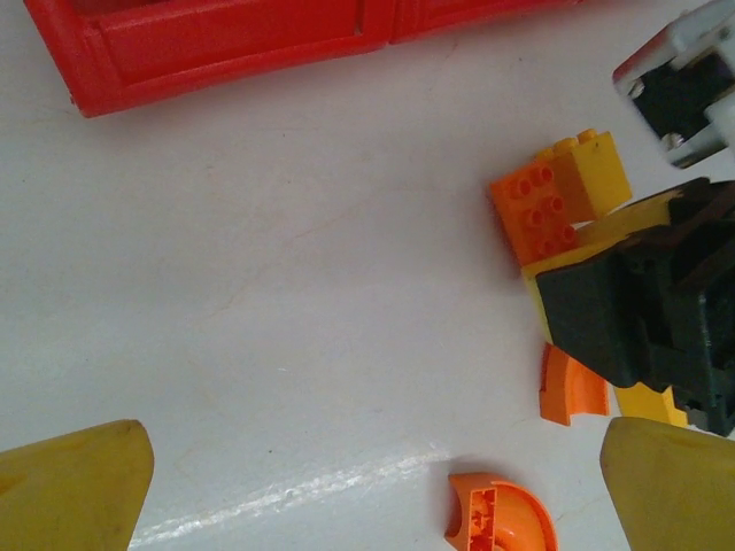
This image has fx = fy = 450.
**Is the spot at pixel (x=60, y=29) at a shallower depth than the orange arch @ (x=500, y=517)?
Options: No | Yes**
Yes

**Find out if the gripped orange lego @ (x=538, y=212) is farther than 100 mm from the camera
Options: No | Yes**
Yes

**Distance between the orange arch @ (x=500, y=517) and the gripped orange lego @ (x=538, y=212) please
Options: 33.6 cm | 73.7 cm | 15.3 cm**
15.3 cm

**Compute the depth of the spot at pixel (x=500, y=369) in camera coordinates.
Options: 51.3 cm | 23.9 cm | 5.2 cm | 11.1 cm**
23.9 cm

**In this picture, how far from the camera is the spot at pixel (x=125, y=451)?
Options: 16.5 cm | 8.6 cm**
8.6 cm

